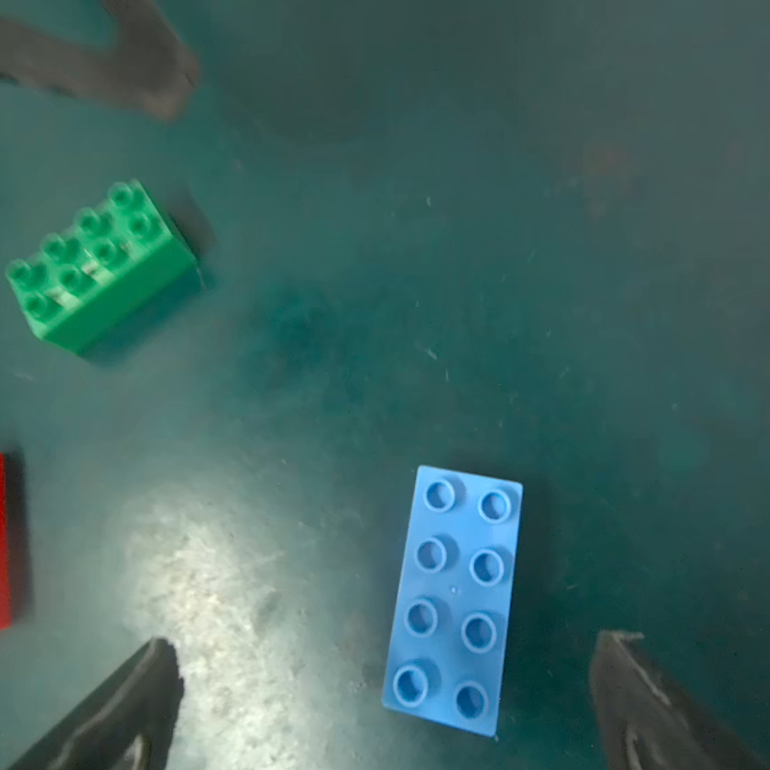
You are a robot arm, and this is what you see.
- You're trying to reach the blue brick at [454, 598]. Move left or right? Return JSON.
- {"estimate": "right"}
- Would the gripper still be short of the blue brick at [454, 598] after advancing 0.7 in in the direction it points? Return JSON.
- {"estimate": true}
